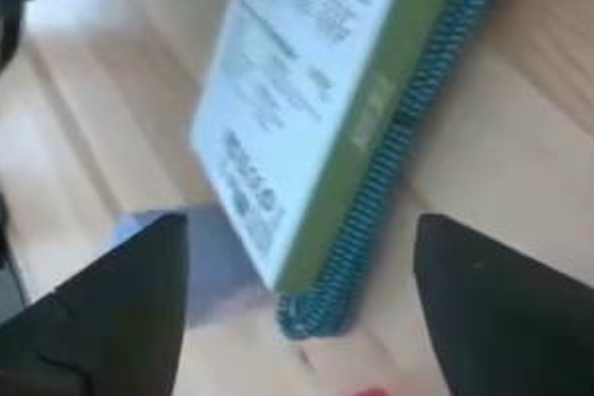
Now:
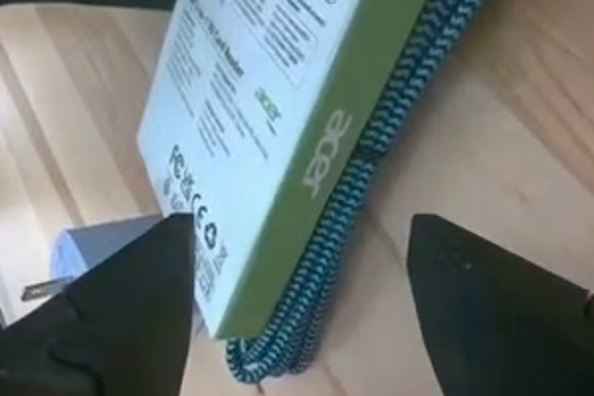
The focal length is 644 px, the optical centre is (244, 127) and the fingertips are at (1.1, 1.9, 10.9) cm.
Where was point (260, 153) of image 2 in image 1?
[313, 118]
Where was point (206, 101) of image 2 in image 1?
[260, 86]
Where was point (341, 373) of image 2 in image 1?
[382, 330]
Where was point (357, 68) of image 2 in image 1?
[397, 39]
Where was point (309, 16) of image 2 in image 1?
out of view
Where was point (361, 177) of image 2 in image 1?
[399, 141]
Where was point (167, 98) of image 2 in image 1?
[220, 92]
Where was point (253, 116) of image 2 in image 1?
[305, 90]
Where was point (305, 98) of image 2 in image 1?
[353, 66]
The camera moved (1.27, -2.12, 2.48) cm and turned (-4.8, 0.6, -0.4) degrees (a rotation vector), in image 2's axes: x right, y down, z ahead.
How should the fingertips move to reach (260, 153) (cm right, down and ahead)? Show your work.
In image 1: (313, 118)
Lens distortion: small
Without the rotation = (313, 118) rotated by (4.8, -0.6, 0.4) degrees = (307, 64)
Parallax in y = 64 - 153 = -89 px
Pixels from centre = 64 - 127 = -63 px
Depth = (focal length * move down - pixels from centre * move ahead) / parallax = (644 * (-2.12) - (-63) * 2.48) / (-89) = (-1365.28 - (-156.24)) / (-89) = -1209.04 / (-89) = 13.6 cm
Right of the camera = (x - centre x) * depth / focal length = (260 - 244) * 13.6 / 644 = 0.3 cm
Down from the camera = (y - centre y) * depth / focal length = (153 - 127) * 13.6 / 644 = 0.5 cm
From the fingertips = (right, down, depth) - fingertips = (0.3, 0.5, 13.6) - (1.1, 1.9, 10.9) = (-0.8, -1.4, 2.7) cm
Is that point where the fingertips would close? no
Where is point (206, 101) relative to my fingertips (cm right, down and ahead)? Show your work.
In image 1: (260, 86)
Lens distortion: small
Without the rotation = (260, 86) rotated by (4.8, -0.6, 0.4) degrees = (254, 32)
Parallax in y = 32 - 101 = -69 px
Pixels from centre = 32 - 127 = -95 px
Depth = (focal length * move down - pixels from centre * move ahead) / parallax = (644 * (-2.12) - (-95) * 2.48) / (-69) = (-1365.28 - (-235.6)) / (-69) = -1129.68 / (-69) = 16.4 cm
Right of the camera = (x - centre x) * depth / focal length = (206 - 244) * 16.4 / 644 = -1.0 cm
Down from the camera = (y - centre y) * depth / focal length = (101 - 127) * 16.4 / 644 = -0.7 cm
From the fingertips = (right, down, depth) - fingertips = (-1.0, -0.7, 16.4) - (1.1, 1.9, 10.9) = (-2.1, -2.6, 5.5) cm
Is that point where the fingertips would close? no
